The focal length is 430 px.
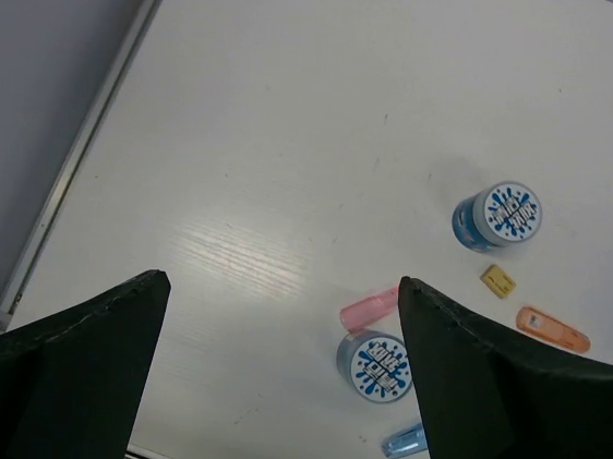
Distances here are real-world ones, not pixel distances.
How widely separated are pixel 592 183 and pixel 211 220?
0.45 metres

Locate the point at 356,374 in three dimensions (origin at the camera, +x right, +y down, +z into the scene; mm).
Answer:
(45, 132, 390)

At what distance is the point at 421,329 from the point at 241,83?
17.24 inches

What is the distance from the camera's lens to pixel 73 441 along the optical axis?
8.8cm

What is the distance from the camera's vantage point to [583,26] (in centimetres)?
55.2

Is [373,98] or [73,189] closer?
[73,189]

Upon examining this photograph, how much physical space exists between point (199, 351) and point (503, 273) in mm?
343

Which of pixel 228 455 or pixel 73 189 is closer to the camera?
pixel 228 455

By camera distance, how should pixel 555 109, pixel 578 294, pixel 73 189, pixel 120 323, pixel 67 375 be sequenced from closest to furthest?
pixel 67 375
pixel 120 323
pixel 73 189
pixel 578 294
pixel 555 109

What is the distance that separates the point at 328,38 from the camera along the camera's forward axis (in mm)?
516

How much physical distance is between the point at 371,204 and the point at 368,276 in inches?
3.21

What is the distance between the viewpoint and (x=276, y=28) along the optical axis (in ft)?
1.68

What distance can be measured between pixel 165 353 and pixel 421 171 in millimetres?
348

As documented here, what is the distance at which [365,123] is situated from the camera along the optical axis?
0.50m

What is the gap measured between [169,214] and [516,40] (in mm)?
473

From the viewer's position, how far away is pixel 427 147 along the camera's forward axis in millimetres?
506

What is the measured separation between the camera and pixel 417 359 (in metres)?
0.12

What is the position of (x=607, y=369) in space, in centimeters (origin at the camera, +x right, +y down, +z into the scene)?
(5.0, 2.3, 7.1)

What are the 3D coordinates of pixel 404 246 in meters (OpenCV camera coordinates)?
(0.109, 0.020, 0.484)

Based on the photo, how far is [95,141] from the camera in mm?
472

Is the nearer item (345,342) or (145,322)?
(145,322)

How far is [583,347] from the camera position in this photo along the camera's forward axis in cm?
47.8

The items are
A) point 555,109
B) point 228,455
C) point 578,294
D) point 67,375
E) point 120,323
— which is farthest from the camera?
point 555,109
